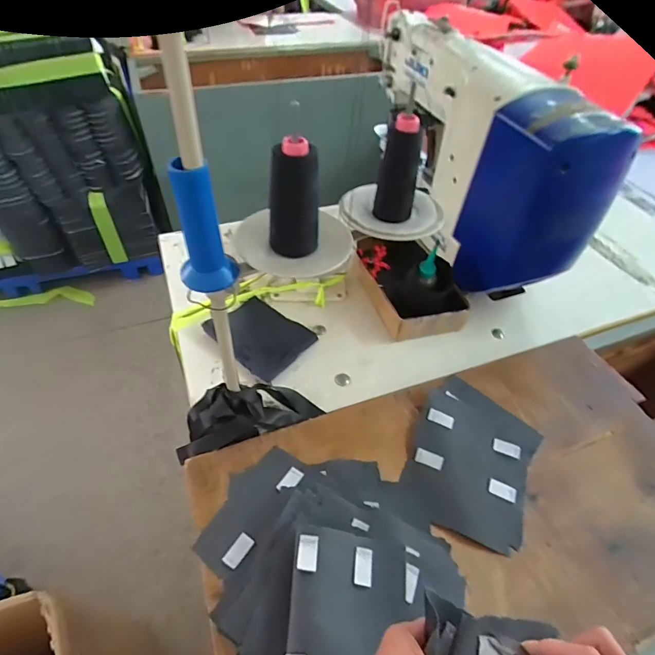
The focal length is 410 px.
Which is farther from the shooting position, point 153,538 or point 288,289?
point 153,538

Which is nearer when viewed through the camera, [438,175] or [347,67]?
[438,175]

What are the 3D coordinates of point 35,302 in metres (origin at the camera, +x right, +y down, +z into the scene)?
(-1.420, -0.120, 1.974)

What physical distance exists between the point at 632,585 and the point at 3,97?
6.896 ft

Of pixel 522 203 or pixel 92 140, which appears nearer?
pixel 522 203

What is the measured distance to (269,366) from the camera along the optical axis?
69.0 centimetres

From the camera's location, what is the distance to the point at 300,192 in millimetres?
401

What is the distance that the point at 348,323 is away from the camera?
2.553 ft

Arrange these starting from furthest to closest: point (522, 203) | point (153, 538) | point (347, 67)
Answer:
1. point (347, 67)
2. point (153, 538)
3. point (522, 203)

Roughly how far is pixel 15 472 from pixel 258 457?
1378 mm

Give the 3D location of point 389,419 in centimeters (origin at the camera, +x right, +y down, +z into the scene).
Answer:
(9.4, 14.0, 61.3)

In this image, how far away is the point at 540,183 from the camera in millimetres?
590

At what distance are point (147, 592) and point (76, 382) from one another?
933 mm

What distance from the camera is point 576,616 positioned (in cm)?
46.9

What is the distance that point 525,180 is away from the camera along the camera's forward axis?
609mm

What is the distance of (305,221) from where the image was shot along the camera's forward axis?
42.1 cm

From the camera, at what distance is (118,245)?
1.844m

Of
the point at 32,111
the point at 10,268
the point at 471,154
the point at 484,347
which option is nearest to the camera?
the point at 471,154

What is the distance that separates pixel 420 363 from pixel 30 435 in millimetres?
1568

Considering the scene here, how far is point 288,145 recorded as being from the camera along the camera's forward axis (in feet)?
1.231

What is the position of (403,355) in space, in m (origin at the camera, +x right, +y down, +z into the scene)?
(0.132, 0.049, 0.702)

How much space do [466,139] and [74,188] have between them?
5.340 feet

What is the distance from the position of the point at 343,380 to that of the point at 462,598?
0.337 metres
